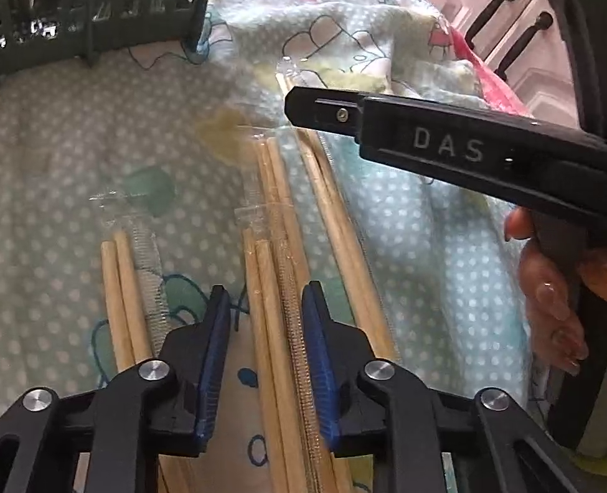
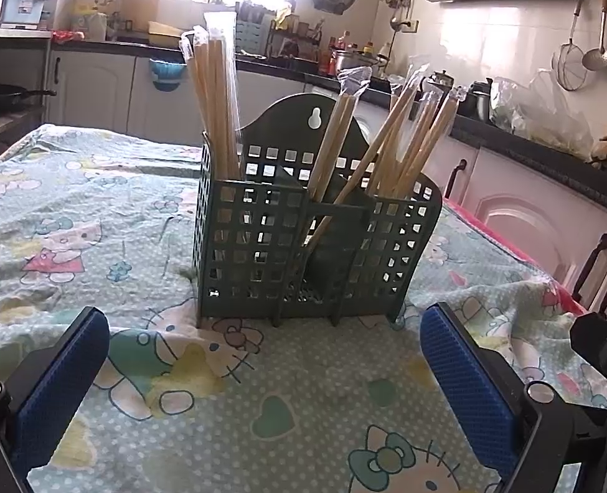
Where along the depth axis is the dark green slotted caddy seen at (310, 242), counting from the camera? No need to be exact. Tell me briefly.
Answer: Approximately 266 mm.
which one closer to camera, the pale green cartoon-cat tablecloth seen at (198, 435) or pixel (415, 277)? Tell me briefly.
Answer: It looks like the pale green cartoon-cat tablecloth seen at (198, 435) is nearer.
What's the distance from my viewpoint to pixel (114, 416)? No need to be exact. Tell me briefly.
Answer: 170 mm from the camera.
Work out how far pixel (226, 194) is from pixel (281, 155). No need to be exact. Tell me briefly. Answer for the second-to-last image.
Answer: ~34 mm
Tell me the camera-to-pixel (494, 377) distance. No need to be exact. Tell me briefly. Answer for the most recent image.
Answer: 81 mm, roughly.
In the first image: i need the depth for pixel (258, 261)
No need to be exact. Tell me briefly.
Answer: 135 mm or so.
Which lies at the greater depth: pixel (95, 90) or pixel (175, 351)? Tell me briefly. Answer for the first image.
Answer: Probably pixel (95, 90).
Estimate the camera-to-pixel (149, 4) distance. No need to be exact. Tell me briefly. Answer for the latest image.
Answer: It's 1749 mm away.
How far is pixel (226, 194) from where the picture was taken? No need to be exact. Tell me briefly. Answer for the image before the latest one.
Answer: Somewhere near 143 mm.
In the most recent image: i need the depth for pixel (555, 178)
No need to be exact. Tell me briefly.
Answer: It's roughly 562 mm from the lens.
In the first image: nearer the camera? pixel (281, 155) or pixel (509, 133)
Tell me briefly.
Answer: Pretty sure it's pixel (509, 133).
